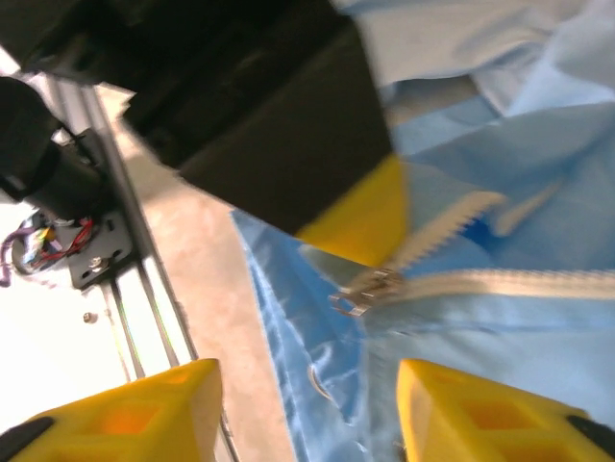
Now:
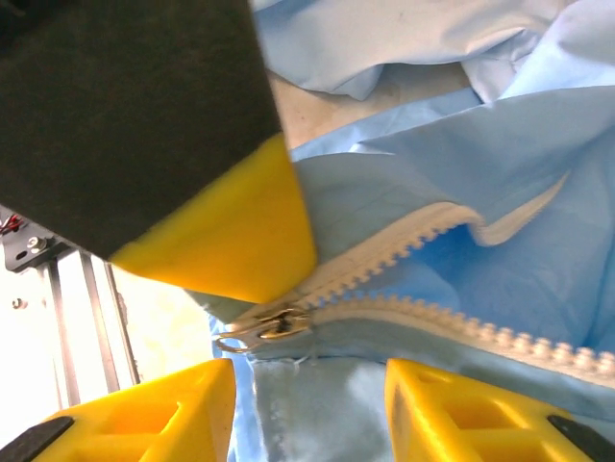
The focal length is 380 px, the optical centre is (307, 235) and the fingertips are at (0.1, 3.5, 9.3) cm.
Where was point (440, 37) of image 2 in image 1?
[451, 53]
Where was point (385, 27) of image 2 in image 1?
[402, 48]
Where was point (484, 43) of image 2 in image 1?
[490, 56]
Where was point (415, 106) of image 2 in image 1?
[433, 116]
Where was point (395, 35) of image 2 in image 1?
[411, 54]
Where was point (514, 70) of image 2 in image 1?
[519, 79]
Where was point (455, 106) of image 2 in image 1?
[468, 113]
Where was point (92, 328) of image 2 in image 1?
[157, 334]
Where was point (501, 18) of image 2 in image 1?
[504, 33]
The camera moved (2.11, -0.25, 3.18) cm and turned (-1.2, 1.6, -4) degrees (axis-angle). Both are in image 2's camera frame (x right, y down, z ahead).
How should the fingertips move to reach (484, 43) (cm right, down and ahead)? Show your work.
In image 1: (490, 56)
Lens distortion: small
Corrected for the turn = (490, 56) rotated by (1.2, -1.6, 4) degrees = (491, 62)
Disparity in y = 62 - 43 = 19 px
Pixels from centre = 62 - 235 = -173 px
Depth = (focal length * move down - pixels from centre * move ahead) / disparity = (380 * (-0.25) - (-173) * 3.18) / 19 = (-95 - (-550.14)) / 19 = 455.14 / 19 = 24.0 cm
Right of the camera: about 11.3 cm
Down from the camera: about -12.3 cm
Offset = (right, down, depth) - fingertips = (11.3, -12.3, 24.0) - (0.1, 3.5, 9.3) = (11.2, -15.8, 14.7) cm
Would closing now pinch that exact spot? no
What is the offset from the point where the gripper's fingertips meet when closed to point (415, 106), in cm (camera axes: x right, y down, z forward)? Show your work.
In image 1: (433, 116)
Lens distortion: small
Corrected for the turn = (433, 116) rotated by (1.2, -1.6, 4) degrees = (430, 117)
Disparity in x = 430 - 415 = 15 px
Pixels from centre = 430 - 307 = 123 px
Depth = (focal length * move right - pixels from centre * move ahead) / disparity = (380 * 2.11 - 123 * 3.18) / 15 = (801.8 - 391.14) / 15 = 410.66 / 15 = 27.4 cm
Right of the camera = (x - centre x) * depth / focal length = (415 - 307) * 27.4 / 380 = 7.8 cm
Down from the camera = (y - centre y) * depth / focal length = (106 - 235) * 27.4 / 380 = -9.3 cm
Offset = (right, down, depth) - fingertips = (7.8, -9.3, 27.4) - (0.1, 3.5, 9.3) = (7.7, -12.8, 18.1) cm
Would closing now pinch that exact spot? no
